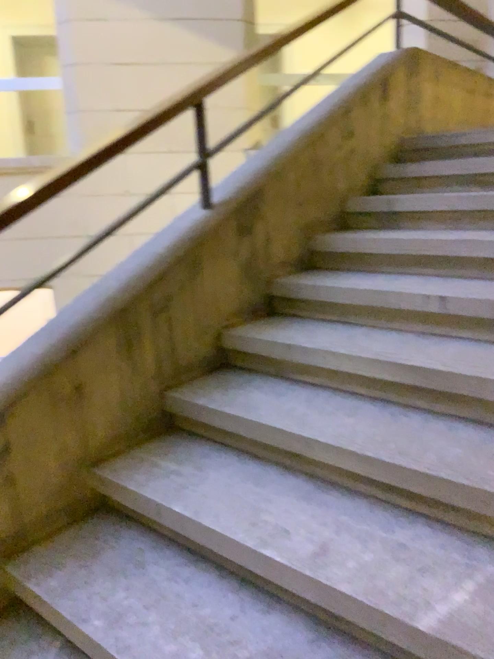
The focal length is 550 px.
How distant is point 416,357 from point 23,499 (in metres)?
1.26

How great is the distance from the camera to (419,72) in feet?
11.4

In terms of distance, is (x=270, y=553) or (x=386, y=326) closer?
(x=270, y=553)

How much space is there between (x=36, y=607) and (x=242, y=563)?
21.6 inches

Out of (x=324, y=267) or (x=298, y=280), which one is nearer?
(x=298, y=280)

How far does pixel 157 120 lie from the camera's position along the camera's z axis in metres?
1.96

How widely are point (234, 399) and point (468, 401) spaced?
0.73m

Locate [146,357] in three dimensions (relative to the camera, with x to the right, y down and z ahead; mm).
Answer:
(-351, 126, 1952)

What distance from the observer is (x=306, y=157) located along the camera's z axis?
2.58m

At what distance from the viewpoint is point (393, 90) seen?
3217 mm

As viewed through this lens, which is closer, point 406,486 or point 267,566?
point 267,566

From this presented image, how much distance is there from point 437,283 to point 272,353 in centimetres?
66

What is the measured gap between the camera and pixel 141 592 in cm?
139

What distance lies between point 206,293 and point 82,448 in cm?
73

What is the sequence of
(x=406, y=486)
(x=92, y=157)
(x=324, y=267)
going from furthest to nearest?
(x=324, y=267), (x=92, y=157), (x=406, y=486)

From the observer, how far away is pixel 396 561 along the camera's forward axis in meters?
1.25

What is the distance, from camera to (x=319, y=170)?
2.67 meters

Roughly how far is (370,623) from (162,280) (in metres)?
1.25

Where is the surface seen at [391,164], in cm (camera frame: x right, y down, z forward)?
(81, -88, 308)

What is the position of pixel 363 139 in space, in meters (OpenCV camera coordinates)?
(0.63, -0.99, 2.98)

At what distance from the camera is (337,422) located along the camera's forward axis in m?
1.63

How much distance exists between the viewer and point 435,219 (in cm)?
255

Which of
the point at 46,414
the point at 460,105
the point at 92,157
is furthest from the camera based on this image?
the point at 460,105
